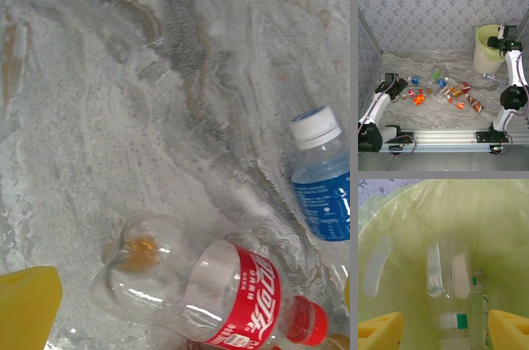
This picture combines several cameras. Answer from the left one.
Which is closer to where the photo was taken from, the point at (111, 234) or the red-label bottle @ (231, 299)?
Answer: red-label bottle @ (231, 299)
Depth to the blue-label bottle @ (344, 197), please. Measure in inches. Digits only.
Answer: 7.0
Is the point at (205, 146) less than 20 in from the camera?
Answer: yep
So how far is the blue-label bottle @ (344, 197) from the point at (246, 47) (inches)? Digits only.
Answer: 5.3
